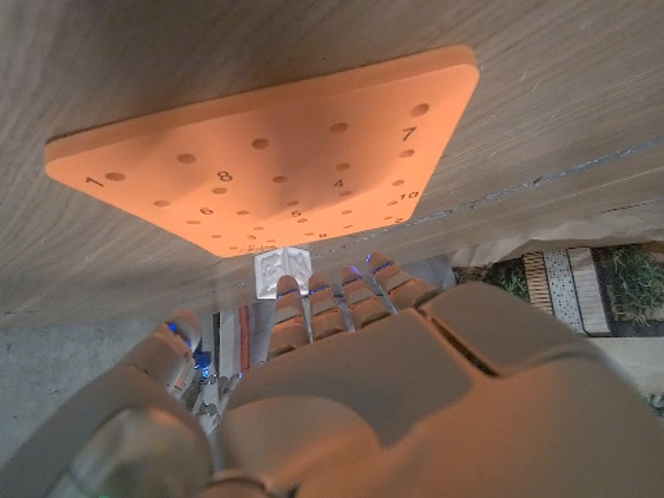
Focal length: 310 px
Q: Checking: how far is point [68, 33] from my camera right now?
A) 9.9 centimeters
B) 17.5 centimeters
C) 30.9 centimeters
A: A
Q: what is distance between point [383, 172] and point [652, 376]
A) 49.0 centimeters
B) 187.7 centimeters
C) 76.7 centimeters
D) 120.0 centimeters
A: A
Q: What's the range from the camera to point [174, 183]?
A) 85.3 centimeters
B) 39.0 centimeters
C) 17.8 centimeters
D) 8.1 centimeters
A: C
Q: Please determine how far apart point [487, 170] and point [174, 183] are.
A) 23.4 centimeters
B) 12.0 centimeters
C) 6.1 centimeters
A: A
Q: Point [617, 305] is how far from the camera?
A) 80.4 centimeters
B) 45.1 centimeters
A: B
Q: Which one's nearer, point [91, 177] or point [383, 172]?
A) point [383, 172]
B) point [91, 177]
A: B
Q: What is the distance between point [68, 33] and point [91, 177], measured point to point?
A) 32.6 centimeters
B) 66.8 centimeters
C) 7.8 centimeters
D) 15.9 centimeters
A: C
